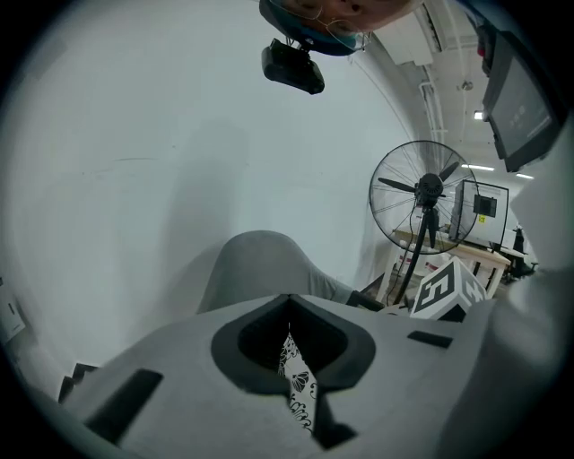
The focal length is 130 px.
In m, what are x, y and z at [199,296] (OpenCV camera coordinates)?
(-0.317, 0.242, 0.411)

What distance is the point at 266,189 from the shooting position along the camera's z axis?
487 mm

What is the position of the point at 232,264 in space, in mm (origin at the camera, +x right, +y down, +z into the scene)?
(-152, 99, 357)

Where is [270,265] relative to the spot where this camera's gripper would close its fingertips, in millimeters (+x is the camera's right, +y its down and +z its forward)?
(-64, 68, 331)

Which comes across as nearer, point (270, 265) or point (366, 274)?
point (270, 265)

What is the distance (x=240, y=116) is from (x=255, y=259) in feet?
1.600

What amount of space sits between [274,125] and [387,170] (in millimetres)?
865

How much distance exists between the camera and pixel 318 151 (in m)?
0.581

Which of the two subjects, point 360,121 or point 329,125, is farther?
point 360,121

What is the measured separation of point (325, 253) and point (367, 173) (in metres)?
0.662

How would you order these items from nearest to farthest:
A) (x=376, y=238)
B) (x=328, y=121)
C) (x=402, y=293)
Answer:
1. (x=328, y=121)
2. (x=402, y=293)
3. (x=376, y=238)

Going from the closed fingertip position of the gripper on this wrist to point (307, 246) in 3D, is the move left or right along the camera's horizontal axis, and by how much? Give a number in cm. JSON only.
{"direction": "right", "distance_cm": 9.0}

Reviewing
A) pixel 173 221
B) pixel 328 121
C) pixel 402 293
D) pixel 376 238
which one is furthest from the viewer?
pixel 376 238

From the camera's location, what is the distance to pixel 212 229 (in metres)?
0.408

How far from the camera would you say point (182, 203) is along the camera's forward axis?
0.344 meters

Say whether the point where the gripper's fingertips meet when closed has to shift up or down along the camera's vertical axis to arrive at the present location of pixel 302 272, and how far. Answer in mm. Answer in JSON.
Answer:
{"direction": "down", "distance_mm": 104}

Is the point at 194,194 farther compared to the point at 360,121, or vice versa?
the point at 360,121

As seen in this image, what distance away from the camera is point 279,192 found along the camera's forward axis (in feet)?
1.695

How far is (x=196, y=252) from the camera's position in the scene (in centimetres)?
39.2

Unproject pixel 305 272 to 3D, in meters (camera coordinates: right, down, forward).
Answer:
(0.065, 0.154, 0.474)

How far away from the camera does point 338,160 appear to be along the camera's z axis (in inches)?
26.18

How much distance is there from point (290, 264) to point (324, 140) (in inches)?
23.82

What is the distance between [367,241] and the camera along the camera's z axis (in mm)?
1046

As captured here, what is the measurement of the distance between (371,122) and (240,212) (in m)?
1.205

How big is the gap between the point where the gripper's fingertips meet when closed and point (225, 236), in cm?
39.5

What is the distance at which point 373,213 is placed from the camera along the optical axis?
0.906 metres

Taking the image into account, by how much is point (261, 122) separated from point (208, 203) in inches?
13.75
